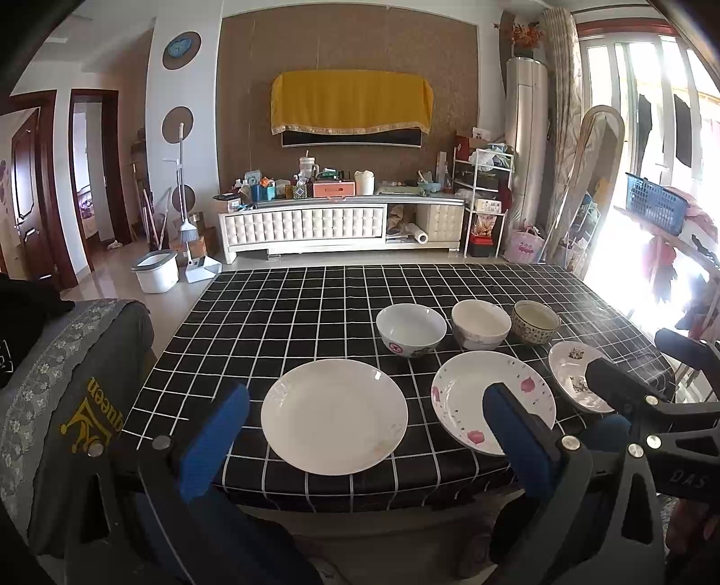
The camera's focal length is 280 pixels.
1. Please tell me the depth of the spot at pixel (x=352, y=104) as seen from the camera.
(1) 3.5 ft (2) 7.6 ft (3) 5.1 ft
(3)
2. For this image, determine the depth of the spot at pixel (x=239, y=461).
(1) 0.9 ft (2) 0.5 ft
(1)
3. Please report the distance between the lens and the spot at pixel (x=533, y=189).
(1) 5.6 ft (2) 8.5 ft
(1)
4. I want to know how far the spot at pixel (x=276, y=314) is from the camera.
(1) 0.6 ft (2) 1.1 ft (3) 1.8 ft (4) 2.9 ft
(3)
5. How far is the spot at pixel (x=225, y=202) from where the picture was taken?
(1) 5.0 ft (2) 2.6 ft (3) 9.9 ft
(1)
